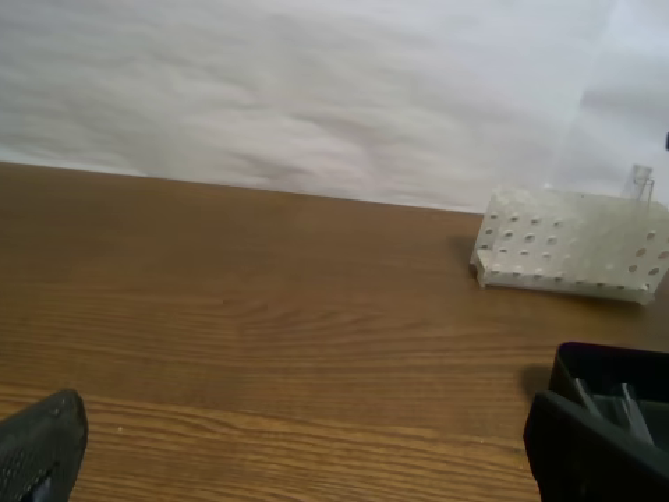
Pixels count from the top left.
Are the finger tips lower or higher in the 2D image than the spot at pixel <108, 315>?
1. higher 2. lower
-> 2.
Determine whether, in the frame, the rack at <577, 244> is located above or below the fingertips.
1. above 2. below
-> 1.
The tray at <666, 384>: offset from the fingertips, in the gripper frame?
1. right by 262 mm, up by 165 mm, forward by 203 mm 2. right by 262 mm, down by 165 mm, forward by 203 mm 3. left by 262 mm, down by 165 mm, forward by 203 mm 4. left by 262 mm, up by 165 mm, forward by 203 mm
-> 2.
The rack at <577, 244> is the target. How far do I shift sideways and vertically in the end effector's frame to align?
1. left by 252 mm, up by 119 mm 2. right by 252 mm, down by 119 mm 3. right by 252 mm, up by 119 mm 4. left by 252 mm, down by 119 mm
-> 2.
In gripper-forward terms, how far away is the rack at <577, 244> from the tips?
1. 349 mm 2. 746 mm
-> 1.
